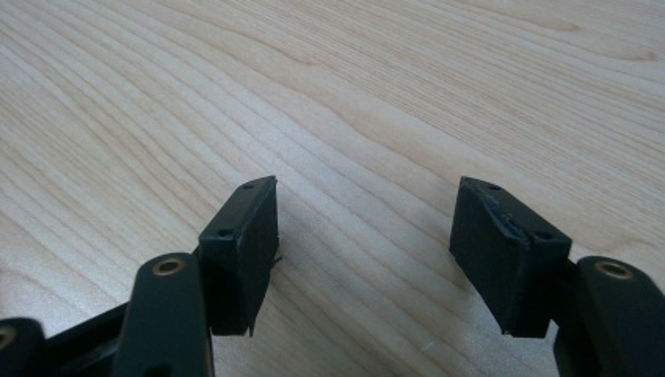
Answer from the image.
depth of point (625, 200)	0.117 m
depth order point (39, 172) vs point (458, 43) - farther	Point (458, 43)
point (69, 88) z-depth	0.145 m
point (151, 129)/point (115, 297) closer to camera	Point (115, 297)
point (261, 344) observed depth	0.096 m
